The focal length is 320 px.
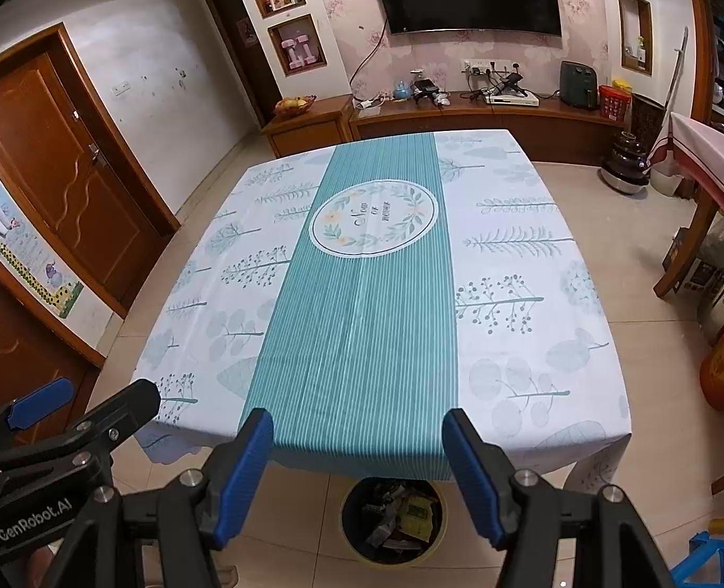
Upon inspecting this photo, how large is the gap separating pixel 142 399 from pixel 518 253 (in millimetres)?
410

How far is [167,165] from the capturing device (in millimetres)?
2102

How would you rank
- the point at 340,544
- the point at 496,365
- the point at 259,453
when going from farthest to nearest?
the point at 340,544 > the point at 496,365 > the point at 259,453

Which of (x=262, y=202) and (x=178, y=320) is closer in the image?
(x=178, y=320)

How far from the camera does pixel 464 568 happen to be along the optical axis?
1.889 feet

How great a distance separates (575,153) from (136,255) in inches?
119.91

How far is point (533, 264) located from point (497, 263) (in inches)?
1.87

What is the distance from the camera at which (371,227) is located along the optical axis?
47.2 cm

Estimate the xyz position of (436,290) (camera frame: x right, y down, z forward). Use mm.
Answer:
(87, -5, 370)

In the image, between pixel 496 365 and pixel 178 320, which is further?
pixel 178 320

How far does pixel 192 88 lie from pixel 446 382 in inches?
125.94

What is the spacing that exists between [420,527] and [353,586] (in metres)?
0.332

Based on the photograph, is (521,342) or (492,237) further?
(492,237)

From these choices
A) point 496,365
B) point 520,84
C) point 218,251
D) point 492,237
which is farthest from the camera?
point 520,84

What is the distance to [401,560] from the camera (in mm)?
491

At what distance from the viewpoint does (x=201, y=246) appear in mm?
575

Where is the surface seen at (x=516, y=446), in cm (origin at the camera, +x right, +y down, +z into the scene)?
(13.9, 13.1, 23.8)

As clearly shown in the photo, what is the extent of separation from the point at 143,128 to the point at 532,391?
8.992 ft

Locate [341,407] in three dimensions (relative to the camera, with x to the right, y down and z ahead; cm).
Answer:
(-2.0, 11.1, 30.3)

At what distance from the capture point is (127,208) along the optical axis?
1.841m

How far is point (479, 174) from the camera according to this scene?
510 mm

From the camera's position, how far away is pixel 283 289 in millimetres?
430

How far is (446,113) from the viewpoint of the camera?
1.556m
